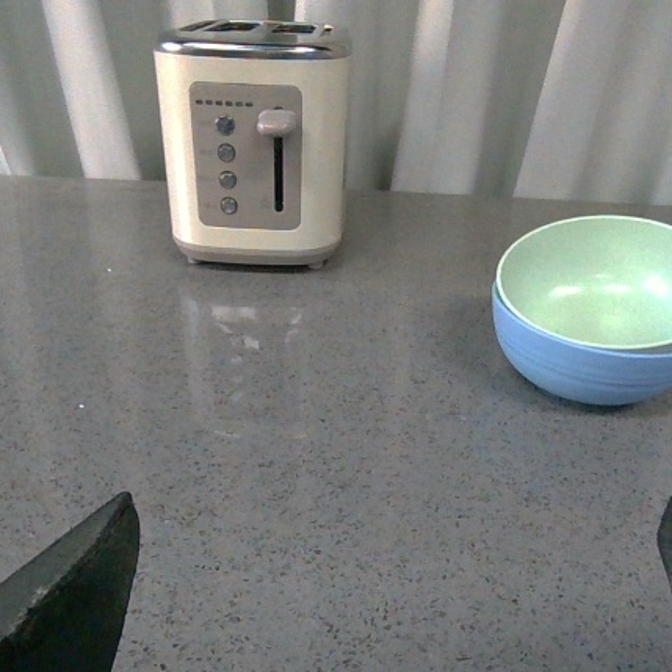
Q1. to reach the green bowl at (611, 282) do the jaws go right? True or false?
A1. True

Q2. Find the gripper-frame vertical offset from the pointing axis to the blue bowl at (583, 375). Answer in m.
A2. Move 0.103 m down.

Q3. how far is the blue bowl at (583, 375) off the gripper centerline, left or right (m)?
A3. 0.133 m right, more or less.

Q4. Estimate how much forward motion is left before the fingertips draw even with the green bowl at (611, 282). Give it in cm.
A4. 33.4 cm from the fingertips.

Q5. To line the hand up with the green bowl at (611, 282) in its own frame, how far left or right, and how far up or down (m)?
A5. Move 0.185 m right and 0.086 m down.

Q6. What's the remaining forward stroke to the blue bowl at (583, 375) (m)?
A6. Approx. 0.232 m.

